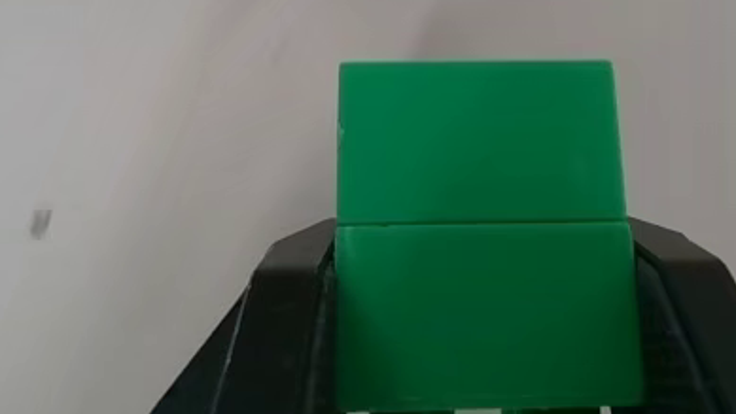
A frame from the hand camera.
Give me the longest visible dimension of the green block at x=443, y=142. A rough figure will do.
Roughly 0.03 metres at its longest.
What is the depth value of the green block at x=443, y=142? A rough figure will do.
It's about 0.08 metres away.
